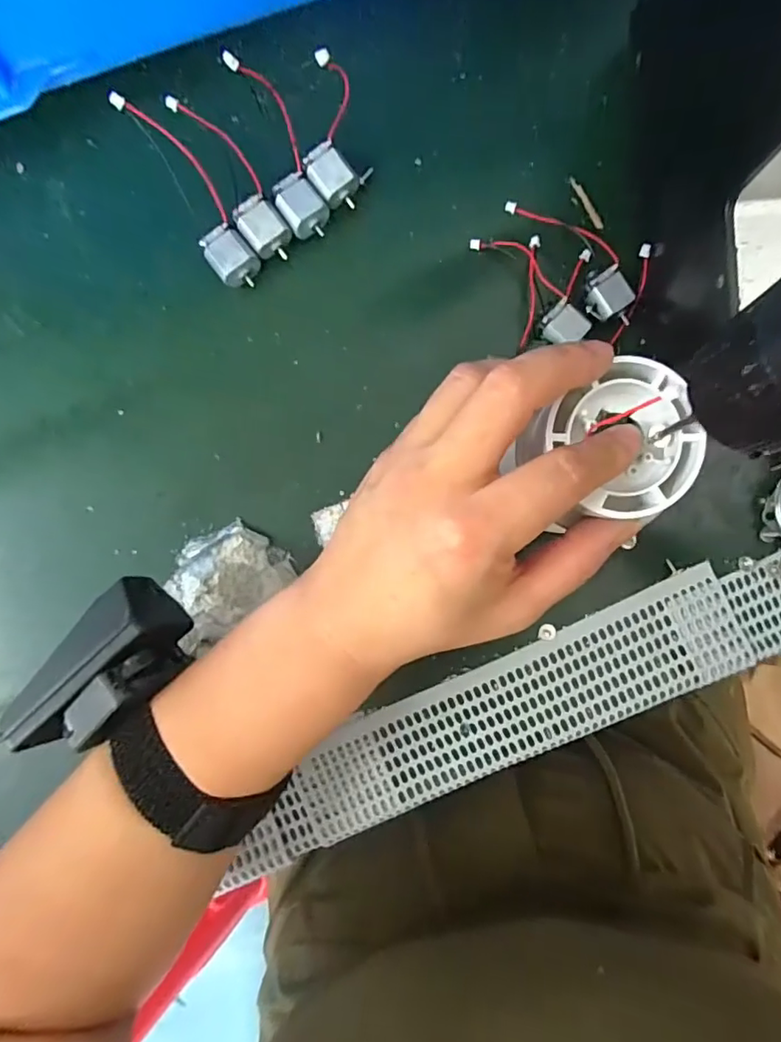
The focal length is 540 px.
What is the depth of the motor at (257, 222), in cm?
25.0
